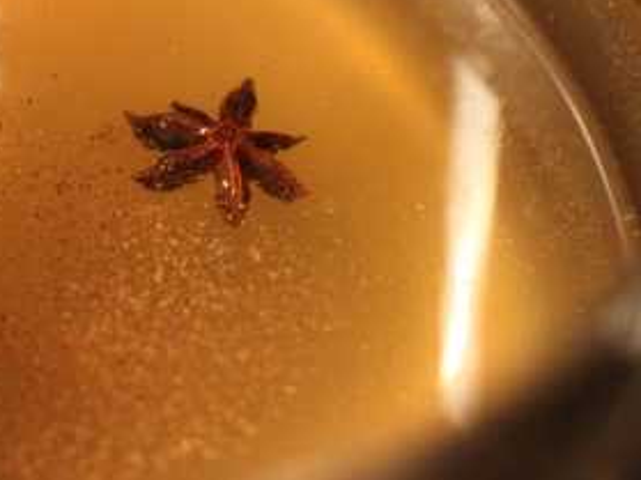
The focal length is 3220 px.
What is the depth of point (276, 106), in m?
0.48
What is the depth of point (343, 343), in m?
0.45
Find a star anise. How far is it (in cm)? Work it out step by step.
Position in the image: (217, 152)
Opposite edges: (129, 125), (306, 191)
Span in the image = √((306 − 129)² + (191 − 125)²) = 189 px
Real span ≈ 2.7 cm
Depth = focal length × real span ÷ span in the image = 3220 × 2.7 ÷ 189 = 46.0 cm
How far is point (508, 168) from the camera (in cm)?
47.5
